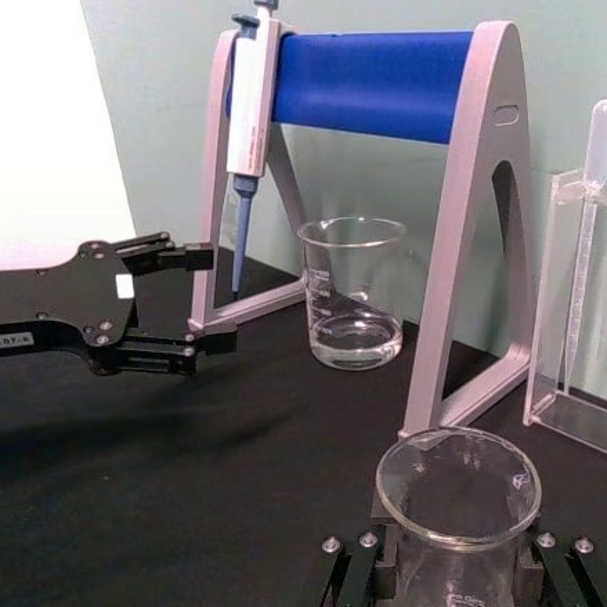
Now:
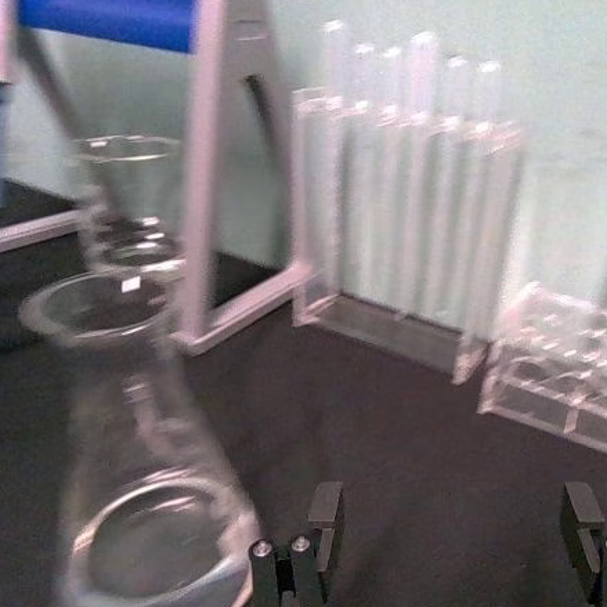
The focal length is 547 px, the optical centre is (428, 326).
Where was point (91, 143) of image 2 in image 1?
[323, 225]
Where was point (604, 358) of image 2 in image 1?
out of view
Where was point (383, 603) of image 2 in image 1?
out of view
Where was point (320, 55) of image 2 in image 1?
[563, 133]
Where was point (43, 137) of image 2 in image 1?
[265, 214]
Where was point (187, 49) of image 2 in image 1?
[440, 137]
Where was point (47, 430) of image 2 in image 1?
[286, 542]
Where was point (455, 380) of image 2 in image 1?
out of view
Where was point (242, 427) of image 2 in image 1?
hidden
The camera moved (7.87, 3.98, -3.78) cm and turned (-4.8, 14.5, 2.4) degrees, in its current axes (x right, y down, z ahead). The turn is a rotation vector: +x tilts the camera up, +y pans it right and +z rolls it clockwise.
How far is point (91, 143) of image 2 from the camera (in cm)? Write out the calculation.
In image 1: (323, 225)
Lens distortion: small
Corrected for the turn = (323, 225) rotated by (4.8, -14.5, -2.4) degrees = (159, 173)
Shift in x = 159 - 91 = 68 px
Pixels from centre = 159 - 428 = -269 px
Depth = (focal length * move right - pixels from centre * move ahead) / shift = (547 * 7.87 - (-269) * (-3.78)) / 68 = (4304.89 - 1016.82) / 68 = 3288.07 / 68 = 48.4 cm
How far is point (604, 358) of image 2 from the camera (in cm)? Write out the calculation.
In image 1: out of view, so can't triangulate
Depth: about 42.1 cm
